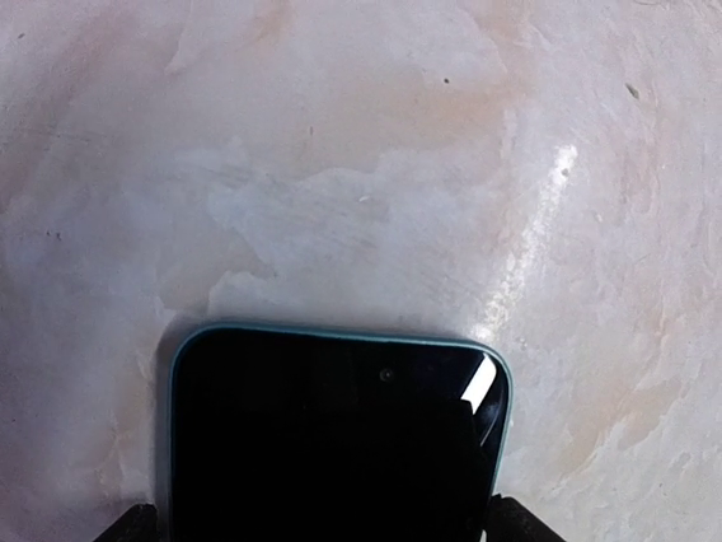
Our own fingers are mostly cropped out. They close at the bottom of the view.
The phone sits 9 cm from the camera.
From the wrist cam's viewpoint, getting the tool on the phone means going up.
